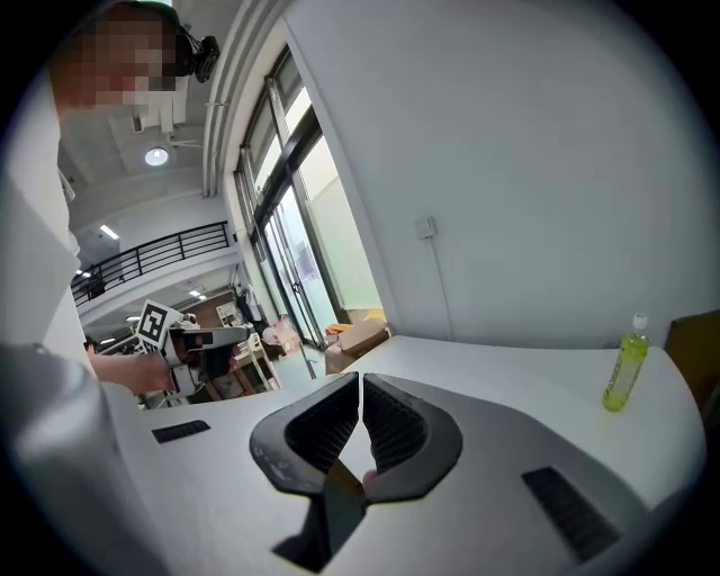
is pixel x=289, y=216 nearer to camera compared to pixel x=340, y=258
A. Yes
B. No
B. No

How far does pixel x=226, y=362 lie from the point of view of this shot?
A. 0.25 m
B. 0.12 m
A. 0.25 m

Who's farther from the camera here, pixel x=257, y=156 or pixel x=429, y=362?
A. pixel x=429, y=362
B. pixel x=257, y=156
B. pixel x=257, y=156

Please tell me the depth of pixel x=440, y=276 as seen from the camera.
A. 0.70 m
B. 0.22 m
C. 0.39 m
A. 0.70 m

